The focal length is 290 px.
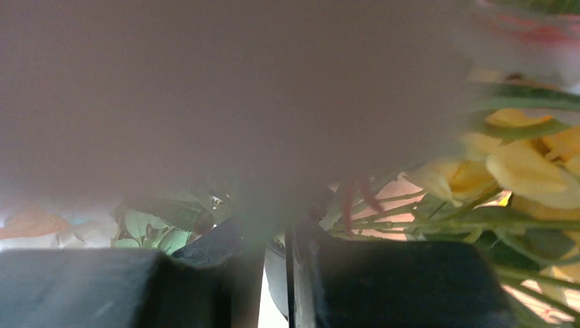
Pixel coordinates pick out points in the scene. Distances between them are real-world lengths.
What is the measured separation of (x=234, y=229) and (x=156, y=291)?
56mm

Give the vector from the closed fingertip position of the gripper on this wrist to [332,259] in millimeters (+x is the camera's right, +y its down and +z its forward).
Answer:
(11, -7, -115)

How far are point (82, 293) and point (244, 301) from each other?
0.063m

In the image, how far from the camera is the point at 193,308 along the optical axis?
0.052 metres

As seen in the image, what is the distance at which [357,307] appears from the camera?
30mm

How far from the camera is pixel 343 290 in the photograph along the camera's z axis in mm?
32

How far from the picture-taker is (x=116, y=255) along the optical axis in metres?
0.034

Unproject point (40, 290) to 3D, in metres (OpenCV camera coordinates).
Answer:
(-0.027, 0.014, 0.032)

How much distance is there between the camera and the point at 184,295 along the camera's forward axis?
48 mm

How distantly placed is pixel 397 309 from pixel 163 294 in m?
0.031

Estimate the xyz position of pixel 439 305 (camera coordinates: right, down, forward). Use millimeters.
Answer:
(16, 15, 30)

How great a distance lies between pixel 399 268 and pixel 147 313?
31mm

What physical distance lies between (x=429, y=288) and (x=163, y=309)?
0.035 meters

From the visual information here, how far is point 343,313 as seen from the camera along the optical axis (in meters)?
0.030

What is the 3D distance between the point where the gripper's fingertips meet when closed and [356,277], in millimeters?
118

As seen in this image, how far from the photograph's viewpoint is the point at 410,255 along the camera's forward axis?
35 millimetres

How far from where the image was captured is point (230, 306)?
0.226 feet

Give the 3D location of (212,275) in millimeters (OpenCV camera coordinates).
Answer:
(-14, 21, 53)

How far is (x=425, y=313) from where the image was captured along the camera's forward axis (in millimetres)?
30

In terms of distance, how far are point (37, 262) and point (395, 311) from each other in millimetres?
41

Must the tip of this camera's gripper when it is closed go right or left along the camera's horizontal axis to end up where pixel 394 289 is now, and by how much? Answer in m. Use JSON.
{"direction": "right", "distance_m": 0.018}
